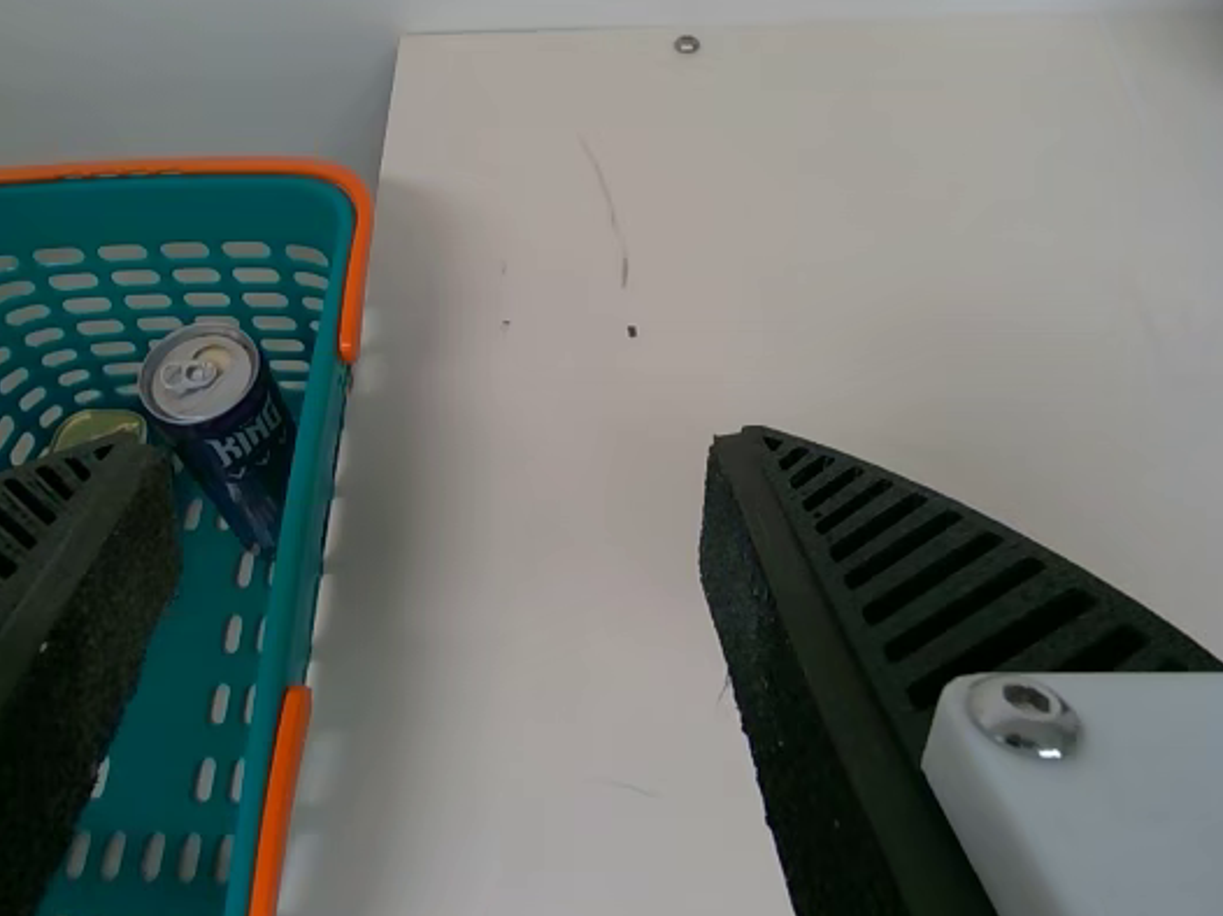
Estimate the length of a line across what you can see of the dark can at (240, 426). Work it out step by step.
Physical size ≈ 5.3 cm
Edge pixels: (186, 467), (279, 398)
Size in pixels = sqrt((279 - 186)^2 + (467 - 398)^2) = 116 px
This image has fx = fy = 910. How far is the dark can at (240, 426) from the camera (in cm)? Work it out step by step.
Distance from the camera = focal length * physical size / size in pixels = 910 * 5.3 / 116 = 41.6 cm
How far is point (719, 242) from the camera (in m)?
0.443
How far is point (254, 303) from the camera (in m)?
0.498
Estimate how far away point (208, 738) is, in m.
0.467
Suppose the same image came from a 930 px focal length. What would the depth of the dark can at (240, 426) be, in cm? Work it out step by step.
Distance from the camera = focal length * physical size / size in pixels = 930 * 5.3 / 116 = 42.5 cm
